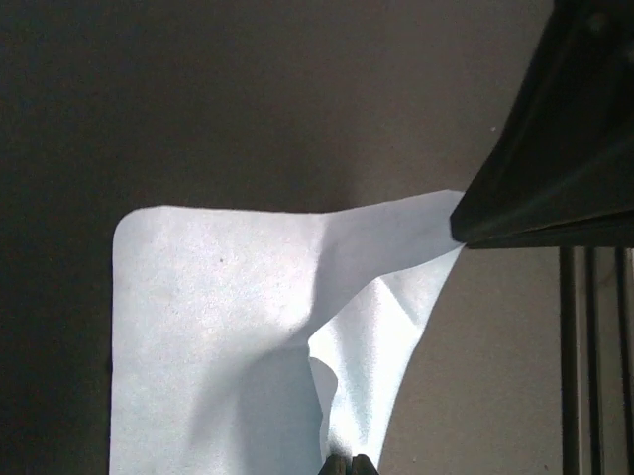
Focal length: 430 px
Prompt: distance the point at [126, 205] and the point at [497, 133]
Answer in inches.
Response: approximately 8in

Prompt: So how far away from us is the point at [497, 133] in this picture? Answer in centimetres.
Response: approximately 23cm

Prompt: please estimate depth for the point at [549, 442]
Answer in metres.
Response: approximately 0.19m

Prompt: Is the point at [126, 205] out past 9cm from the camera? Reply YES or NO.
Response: YES

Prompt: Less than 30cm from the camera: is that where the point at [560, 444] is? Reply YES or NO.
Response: YES

